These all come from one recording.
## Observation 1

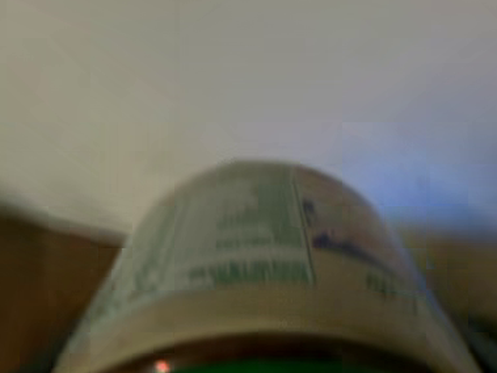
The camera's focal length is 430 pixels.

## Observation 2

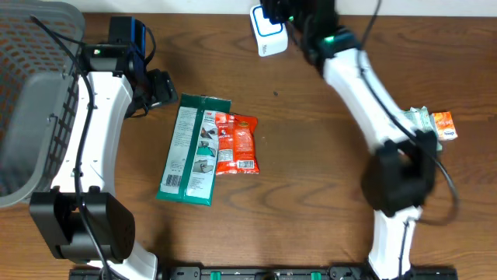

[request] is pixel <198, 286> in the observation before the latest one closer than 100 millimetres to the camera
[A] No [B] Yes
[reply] [B] Yes
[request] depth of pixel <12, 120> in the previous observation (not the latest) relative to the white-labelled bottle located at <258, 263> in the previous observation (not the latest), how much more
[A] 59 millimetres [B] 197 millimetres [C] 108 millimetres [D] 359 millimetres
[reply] [D] 359 millimetres
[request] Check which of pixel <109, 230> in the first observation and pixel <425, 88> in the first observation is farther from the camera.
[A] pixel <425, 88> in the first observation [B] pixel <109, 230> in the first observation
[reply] [B] pixel <109, 230> in the first observation
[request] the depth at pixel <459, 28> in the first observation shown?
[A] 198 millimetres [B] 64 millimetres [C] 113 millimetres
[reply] [A] 198 millimetres
